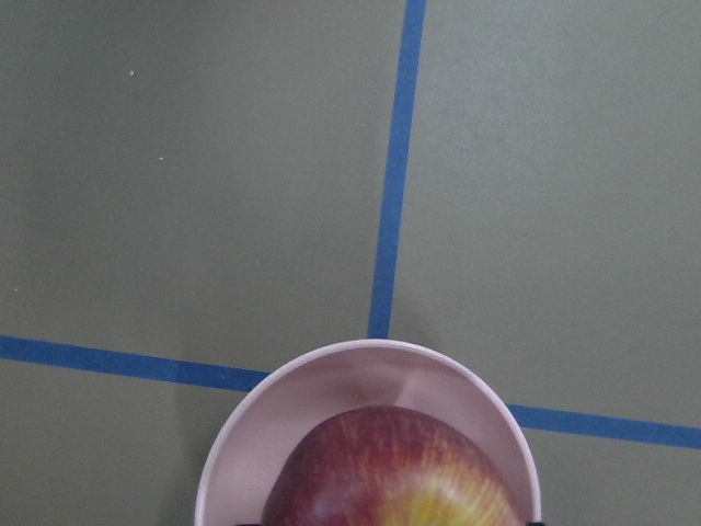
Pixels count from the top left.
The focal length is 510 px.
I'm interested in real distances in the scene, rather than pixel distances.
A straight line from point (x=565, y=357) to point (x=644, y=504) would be 0.08 m long.
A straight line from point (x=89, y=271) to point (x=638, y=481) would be 0.28 m long.
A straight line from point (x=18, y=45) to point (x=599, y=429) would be 0.33 m long.
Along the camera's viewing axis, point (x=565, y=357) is 0.25 m out.
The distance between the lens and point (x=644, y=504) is 0.24 m.
